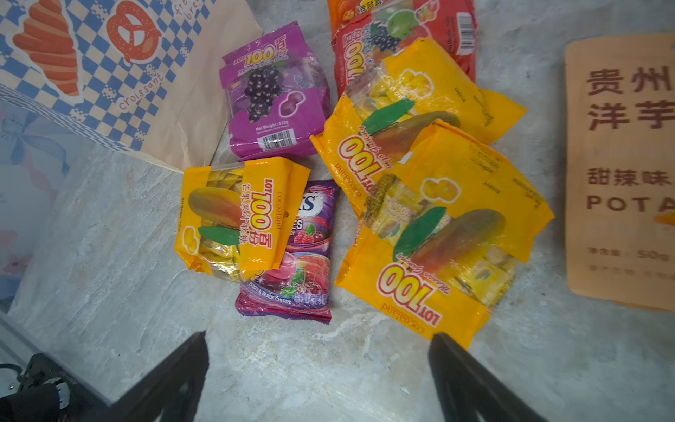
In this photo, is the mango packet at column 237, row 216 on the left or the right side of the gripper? left
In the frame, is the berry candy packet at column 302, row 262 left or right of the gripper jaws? left
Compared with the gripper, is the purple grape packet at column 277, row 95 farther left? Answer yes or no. yes
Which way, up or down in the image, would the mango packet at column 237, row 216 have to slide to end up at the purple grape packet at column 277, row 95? up
